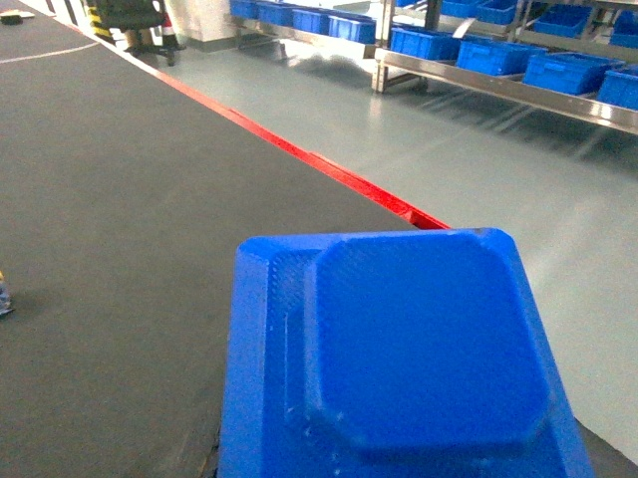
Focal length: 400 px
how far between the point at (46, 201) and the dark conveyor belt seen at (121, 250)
Straight line: 0.188 m.
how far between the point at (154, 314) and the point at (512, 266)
Straight line: 0.402 m.
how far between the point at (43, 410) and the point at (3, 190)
Straight line: 0.427 m.
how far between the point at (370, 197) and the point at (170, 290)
Straight line: 0.299 m.
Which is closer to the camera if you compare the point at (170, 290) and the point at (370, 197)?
Going with the point at (170, 290).
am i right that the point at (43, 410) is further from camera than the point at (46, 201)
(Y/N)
N
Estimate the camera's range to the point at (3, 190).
The depth is 0.592 m.
